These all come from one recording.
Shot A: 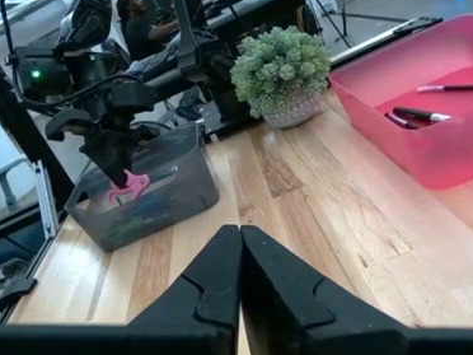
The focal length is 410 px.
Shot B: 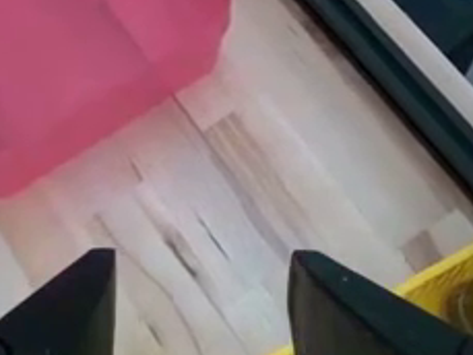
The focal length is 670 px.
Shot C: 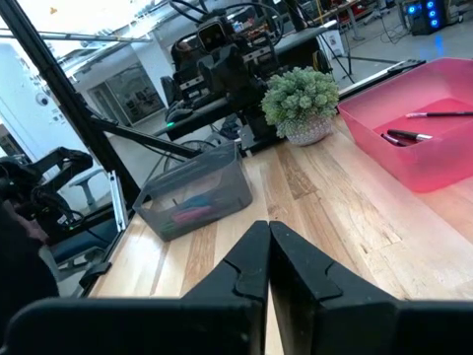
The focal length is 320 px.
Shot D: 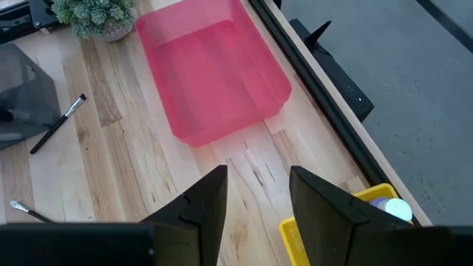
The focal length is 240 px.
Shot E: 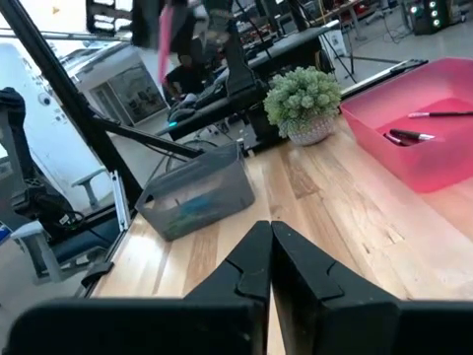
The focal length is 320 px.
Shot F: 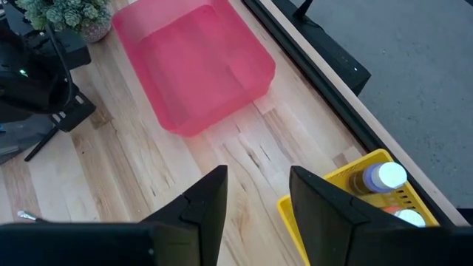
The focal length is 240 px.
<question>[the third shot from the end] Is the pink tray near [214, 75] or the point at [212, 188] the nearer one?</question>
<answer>Of the point at [212, 188] and the pink tray near [214, 75], the one nearer the lens is the point at [212, 188].</answer>
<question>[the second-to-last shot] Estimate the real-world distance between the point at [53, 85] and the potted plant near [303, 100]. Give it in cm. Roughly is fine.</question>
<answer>The segment joining the point at [53, 85] and the potted plant near [303, 100] has a length of 53 centimeters.</answer>
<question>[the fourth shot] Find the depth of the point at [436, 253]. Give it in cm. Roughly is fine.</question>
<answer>The point at [436, 253] appears at a camera distance of 4 centimeters.</answer>
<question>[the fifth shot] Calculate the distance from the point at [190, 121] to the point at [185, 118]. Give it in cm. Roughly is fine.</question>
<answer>From the point at [190, 121] to the point at [185, 118] it is 3 centimeters.</answer>
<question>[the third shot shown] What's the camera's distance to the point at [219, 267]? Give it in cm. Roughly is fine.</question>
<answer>Measured from the camera, the point at [219, 267] is 7 centimeters away.</answer>
